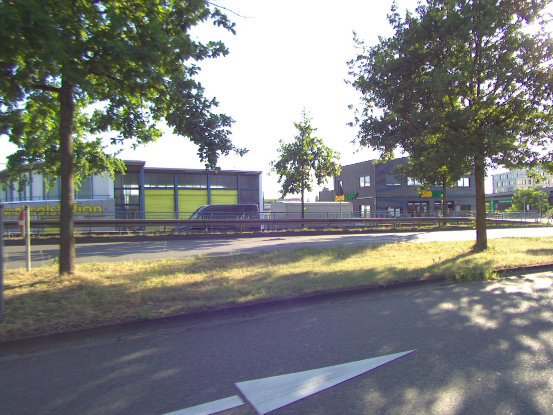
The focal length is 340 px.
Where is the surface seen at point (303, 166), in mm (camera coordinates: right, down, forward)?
(1718, -2578, 22063)

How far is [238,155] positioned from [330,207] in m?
20.3

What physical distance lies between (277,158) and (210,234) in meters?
7.11

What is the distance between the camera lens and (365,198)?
3803cm

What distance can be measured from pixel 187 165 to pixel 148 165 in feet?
11.6

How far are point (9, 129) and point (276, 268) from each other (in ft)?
18.1

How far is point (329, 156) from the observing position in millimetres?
20583

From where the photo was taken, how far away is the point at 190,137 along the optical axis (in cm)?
597

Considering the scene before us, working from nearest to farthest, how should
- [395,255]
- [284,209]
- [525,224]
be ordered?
[395,255], [284,209], [525,224]

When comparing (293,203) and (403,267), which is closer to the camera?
(403,267)

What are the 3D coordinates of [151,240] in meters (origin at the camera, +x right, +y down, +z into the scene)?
(-5.24, 1.32, 14.15)

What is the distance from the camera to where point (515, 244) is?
1277cm

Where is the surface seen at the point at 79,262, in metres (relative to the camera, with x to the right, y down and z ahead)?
(-4.40, 1.18, 7.53)

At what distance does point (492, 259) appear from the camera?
339 inches

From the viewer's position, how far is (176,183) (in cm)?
3117

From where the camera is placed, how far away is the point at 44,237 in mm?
13109

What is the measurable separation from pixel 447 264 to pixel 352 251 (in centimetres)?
329

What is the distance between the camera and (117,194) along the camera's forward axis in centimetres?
2905

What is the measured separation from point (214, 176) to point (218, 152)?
88.7ft

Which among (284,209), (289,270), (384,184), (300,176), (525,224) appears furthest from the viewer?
(384,184)

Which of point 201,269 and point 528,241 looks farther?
point 528,241

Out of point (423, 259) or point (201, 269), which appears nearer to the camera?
point (201, 269)

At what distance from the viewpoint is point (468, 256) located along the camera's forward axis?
9.09 m
